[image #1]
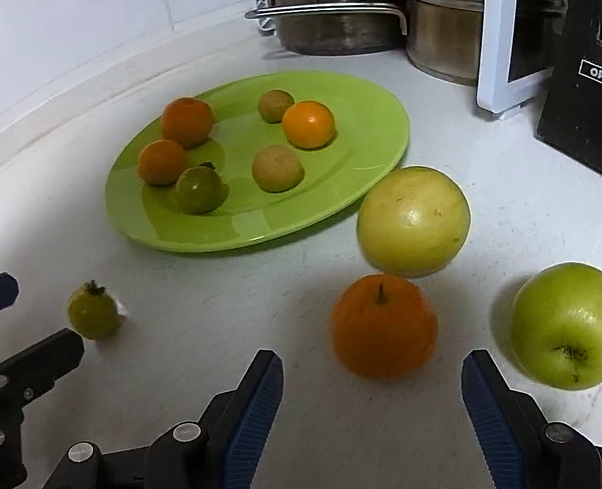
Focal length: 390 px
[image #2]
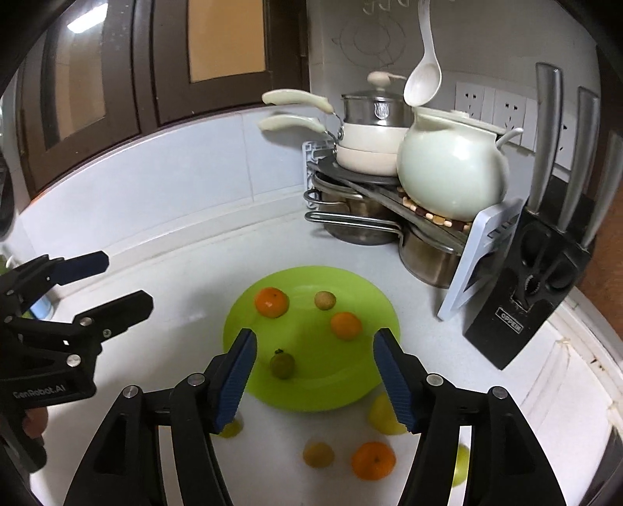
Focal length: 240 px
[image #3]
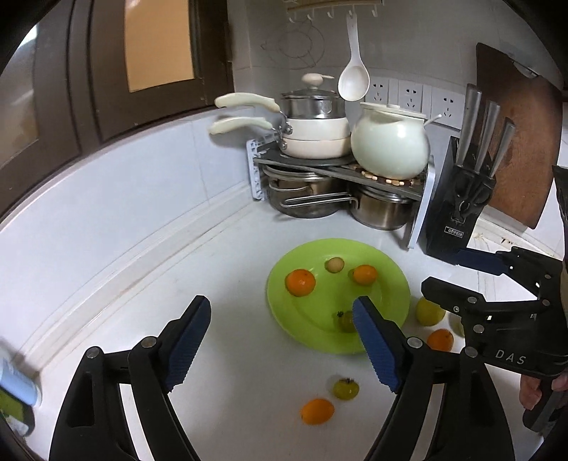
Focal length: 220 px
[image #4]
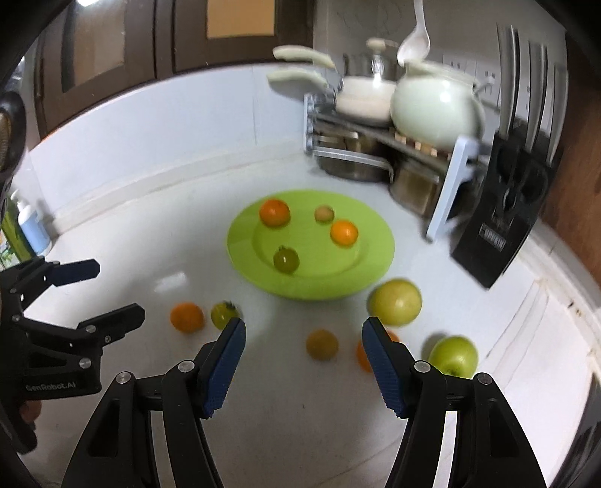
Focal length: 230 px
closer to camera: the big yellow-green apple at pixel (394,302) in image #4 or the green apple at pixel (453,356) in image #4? green apple
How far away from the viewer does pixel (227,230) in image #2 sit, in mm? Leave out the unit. 503
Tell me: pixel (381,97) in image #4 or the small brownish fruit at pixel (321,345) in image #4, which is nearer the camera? small brownish fruit at pixel (321,345) in image #4
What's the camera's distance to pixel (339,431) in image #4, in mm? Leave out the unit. 149
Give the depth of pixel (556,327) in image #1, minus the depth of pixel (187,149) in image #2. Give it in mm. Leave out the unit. -274
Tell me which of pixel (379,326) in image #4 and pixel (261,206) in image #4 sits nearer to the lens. pixel (379,326) in image #4
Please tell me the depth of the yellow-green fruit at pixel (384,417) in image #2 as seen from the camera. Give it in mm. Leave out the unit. 180
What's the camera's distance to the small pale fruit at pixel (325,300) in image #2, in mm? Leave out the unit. 314
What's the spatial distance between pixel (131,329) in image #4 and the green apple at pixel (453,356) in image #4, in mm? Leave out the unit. 249
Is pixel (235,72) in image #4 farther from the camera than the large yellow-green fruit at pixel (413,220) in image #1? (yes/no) yes
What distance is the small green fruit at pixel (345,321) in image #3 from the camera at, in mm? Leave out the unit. 261
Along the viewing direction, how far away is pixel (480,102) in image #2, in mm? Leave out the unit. 270
